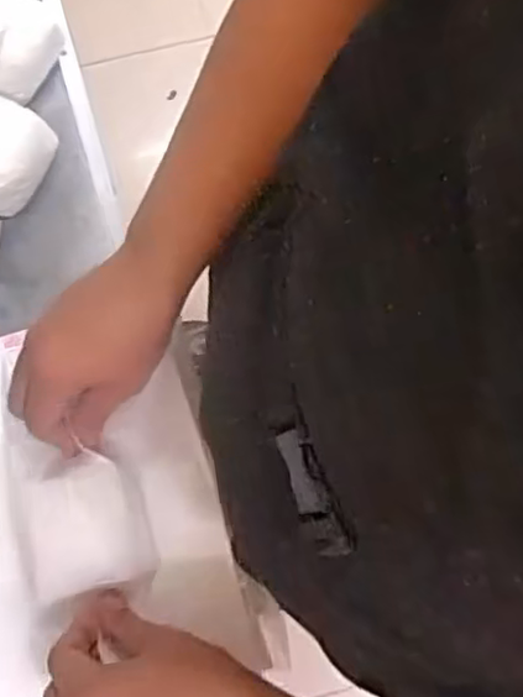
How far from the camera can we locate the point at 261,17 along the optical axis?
1.280 ft

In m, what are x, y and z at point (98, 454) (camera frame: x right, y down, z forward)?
(-0.103, 0.066, 0.500)

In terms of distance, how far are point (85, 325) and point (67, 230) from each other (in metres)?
0.140

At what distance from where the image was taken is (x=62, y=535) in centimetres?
49.1

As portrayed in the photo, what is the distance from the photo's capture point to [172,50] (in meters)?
1.518

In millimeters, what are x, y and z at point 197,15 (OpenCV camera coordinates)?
(-128, -677, 1537)

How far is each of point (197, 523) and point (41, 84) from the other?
342 millimetres

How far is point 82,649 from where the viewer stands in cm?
46.4

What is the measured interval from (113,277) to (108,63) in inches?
45.65

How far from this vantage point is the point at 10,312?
0.540 m

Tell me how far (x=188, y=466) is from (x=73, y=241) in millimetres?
184

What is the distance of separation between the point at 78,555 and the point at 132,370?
0.391ft

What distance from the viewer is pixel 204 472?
526 millimetres

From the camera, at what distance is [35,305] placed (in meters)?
0.546

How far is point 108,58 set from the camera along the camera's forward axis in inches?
57.94

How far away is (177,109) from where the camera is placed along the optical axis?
1505mm

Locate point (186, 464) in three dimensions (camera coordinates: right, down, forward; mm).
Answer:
(-50, 73, 522)
